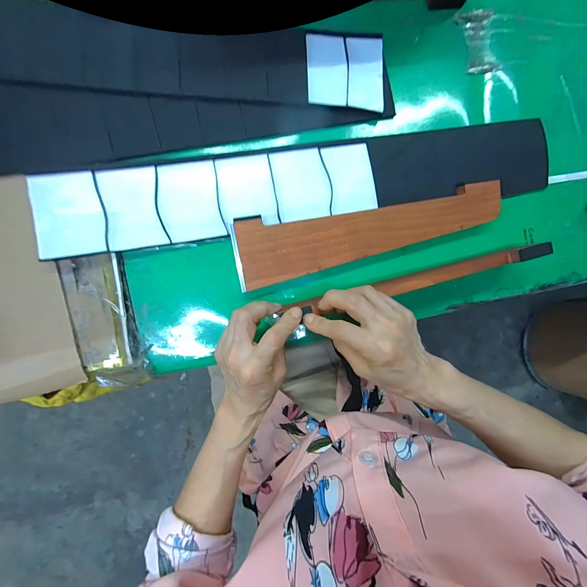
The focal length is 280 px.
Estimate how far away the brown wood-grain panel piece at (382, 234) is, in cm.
34.3
